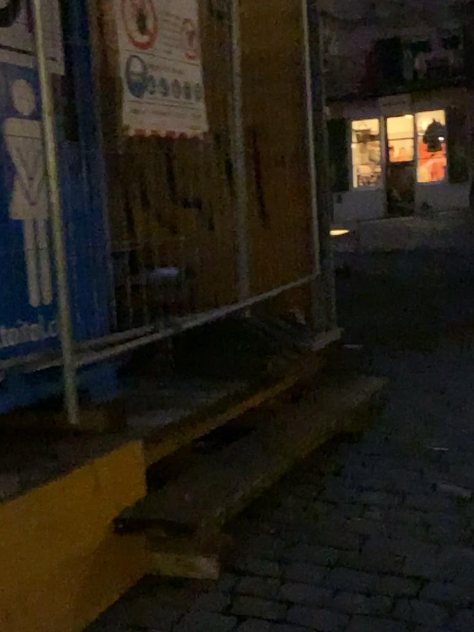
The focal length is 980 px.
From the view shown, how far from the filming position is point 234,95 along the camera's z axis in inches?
154

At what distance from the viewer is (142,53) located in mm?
3177

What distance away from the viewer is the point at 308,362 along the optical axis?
172 inches

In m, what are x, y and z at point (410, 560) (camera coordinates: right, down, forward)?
(0.54, 0.76, 3.02)

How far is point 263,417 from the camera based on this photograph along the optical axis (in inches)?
153

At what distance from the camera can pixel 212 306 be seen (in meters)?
3.74

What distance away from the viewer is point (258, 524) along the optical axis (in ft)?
10.4

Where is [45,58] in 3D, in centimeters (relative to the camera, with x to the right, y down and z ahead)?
(-55, -74, 281)

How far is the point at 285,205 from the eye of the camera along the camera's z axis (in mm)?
4547

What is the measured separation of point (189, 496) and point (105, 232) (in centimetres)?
85

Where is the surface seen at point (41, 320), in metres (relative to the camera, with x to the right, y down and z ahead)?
(-0.56, 0.01, 2.80)

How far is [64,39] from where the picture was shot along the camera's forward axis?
2895mm

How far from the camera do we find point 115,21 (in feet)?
9.96
